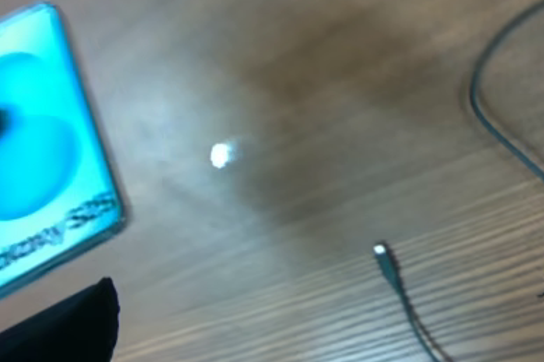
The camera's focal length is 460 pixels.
How far left/right must the TCP travel to sit in line with the phone?
5.0 inches to the left

How far does the camera sit from the phone?
7.4 inches

